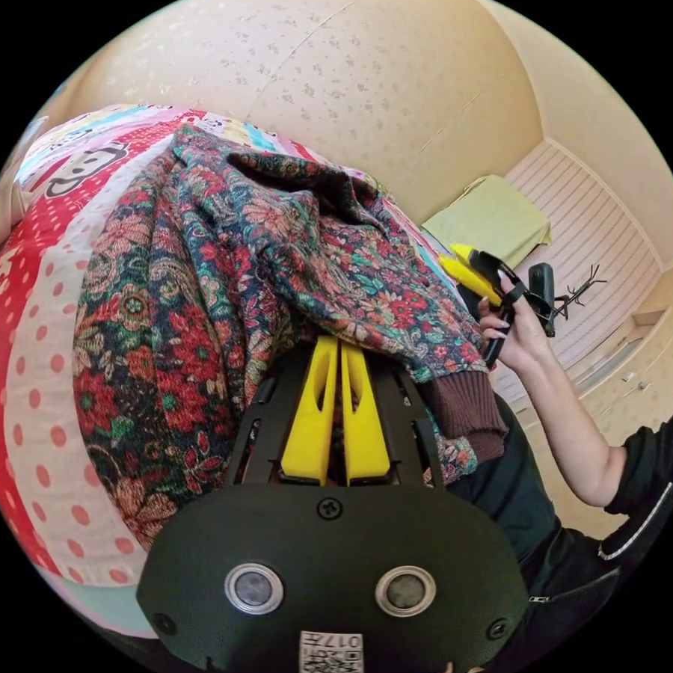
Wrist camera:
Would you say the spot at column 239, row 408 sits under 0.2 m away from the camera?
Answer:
Yes
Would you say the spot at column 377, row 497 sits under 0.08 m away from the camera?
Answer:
Yes
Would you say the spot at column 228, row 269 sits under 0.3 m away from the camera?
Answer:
Yes
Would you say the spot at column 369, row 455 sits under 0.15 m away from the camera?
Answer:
Yes
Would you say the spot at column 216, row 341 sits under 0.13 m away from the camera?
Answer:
Yes
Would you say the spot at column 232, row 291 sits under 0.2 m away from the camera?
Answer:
Yes
